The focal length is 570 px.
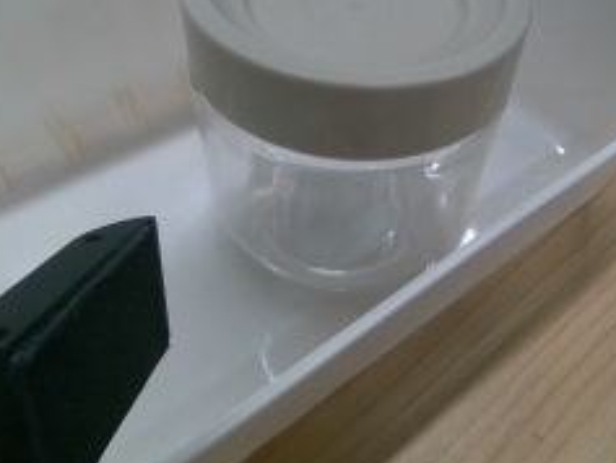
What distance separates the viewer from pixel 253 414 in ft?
0.360

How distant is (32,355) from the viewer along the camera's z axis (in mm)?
65

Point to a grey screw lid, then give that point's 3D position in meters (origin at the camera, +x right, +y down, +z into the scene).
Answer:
(357, 92), at (0.009, -0.026, 0.102)

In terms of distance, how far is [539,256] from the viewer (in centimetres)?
18.9

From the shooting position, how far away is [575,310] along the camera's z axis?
6.95 inches

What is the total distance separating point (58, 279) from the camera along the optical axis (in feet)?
0.250

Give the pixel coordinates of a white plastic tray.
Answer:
[541, 175]

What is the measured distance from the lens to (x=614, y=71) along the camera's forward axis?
7.22 inches

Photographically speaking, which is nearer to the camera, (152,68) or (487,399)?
(487,399)

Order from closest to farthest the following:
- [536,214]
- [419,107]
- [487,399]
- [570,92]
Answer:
1. [419,107]
2. [536,214]
3. [487,399]
4. [570,92]

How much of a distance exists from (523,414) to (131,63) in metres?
0.171

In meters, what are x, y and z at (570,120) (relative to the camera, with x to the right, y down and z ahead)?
(0.102, -0.043, 0.209)

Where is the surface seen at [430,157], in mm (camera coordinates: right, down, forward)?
(27, -16, 120)

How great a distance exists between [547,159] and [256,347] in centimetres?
13.2

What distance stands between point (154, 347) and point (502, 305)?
0.122m

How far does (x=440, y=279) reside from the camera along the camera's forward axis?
0.413ft

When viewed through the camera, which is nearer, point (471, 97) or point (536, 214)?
point (471, 97)

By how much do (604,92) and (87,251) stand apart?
0.593 ft

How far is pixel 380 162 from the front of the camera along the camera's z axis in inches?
4.56
